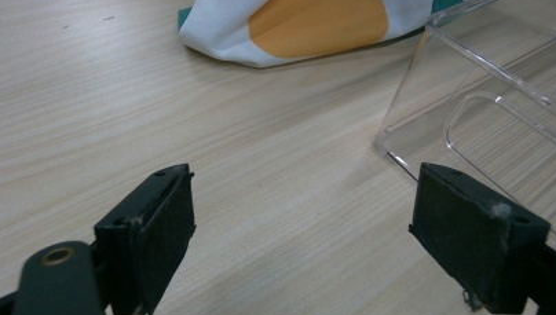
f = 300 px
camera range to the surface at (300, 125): 193 mm
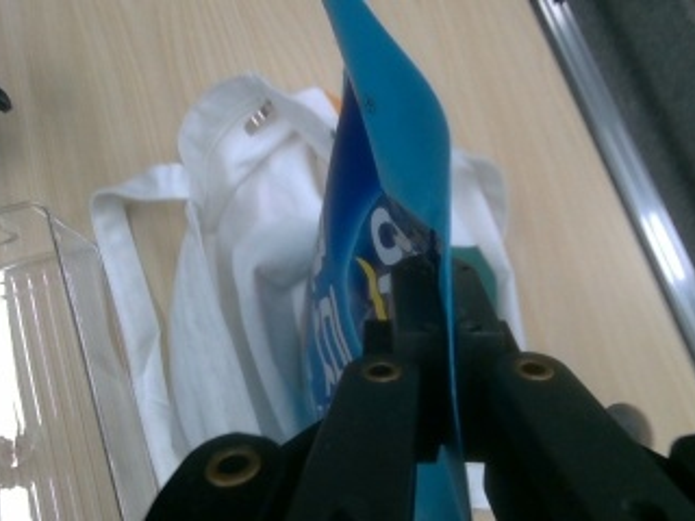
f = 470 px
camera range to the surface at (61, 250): 355 mm
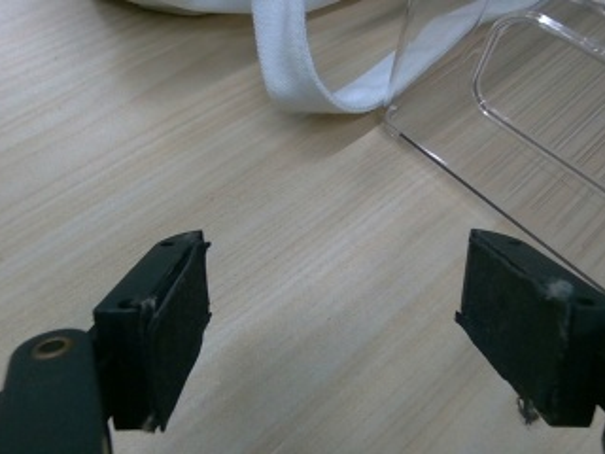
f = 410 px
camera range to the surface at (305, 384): 122 mm
